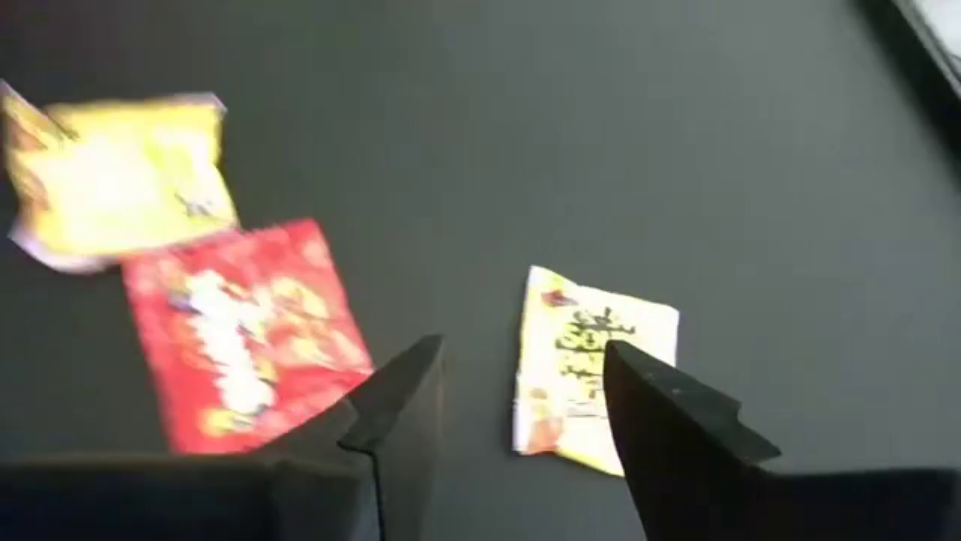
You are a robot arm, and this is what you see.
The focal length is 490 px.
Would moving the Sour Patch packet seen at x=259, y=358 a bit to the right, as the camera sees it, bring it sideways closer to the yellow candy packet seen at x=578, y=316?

yes

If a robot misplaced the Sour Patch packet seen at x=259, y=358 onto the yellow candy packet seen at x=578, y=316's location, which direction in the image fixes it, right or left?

left

